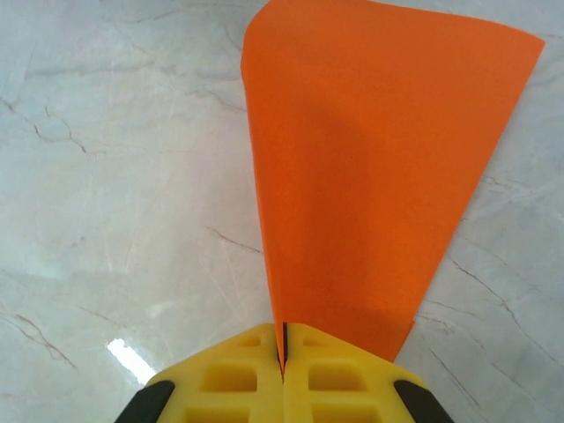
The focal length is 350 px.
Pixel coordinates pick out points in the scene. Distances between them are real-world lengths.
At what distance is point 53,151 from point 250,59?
0.09 meters

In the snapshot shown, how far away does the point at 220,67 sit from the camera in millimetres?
142

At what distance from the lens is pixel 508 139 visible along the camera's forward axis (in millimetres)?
110

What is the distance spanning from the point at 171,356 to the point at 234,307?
0.98 inches

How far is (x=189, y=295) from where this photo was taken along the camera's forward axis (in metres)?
0.11

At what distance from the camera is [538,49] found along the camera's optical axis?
11.6 cm

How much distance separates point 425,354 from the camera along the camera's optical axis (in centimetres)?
9.5

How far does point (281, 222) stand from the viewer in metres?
0.11

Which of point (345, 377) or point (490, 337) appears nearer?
point (345, 377)

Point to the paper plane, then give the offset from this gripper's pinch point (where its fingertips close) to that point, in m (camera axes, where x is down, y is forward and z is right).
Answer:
(370, 167), offset (-0.050, 0.020, 0.029)

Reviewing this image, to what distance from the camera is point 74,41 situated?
0.16 meters

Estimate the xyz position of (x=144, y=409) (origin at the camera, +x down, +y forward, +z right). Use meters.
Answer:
(0.031, 0.054, -0.021)

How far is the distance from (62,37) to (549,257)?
0.22 meters

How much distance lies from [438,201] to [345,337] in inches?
1.98

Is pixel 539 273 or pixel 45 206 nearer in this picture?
pixel 539 273

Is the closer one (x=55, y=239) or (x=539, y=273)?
(x=539, y=273)

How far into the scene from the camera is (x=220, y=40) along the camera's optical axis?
0.480 feet

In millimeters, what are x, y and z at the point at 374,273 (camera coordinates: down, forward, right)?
(18, 104, 29)
